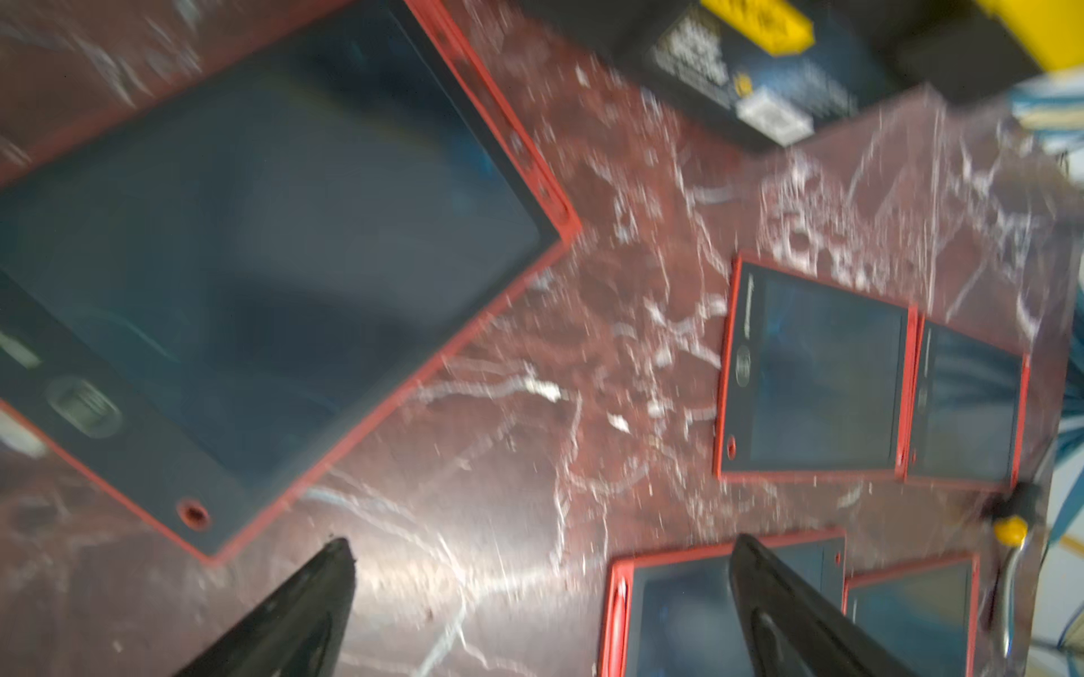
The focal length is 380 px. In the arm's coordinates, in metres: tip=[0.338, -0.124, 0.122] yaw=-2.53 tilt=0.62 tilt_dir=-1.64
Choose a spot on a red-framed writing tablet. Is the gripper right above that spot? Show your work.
Red-framed writing tablet: pixel (264, 264)
Going straight down, the gripper lands at: (454, 444)
Error right in the image ≈ -0.079 m
Error up in the image ≈ 0.080 m
Image right, in the arm's axes = (cos(yaw), sin(yaw)) = (cos(-2.53), sin(-2.53)) = (-0.819, -0.574)
Image up, in the arm's axes = (-sin(yaw), cos(yaw)) = (0.574, -0.819)
Move = error right × image right + error up × image up = -0.079 × (-0.819, -0.574) + 0.080 × (0.574, -0.819) = (0.111, -0.020) m
Goal = tip + move = (0.338, -0.124) + (0.111, -0.020) = (0.449, -0.144) m
Length of the move = √(0.111² + (-0.020)²) = 0.113 m
Lined up (within 0.02 m)? 0.113 ≥ 0.02, so no
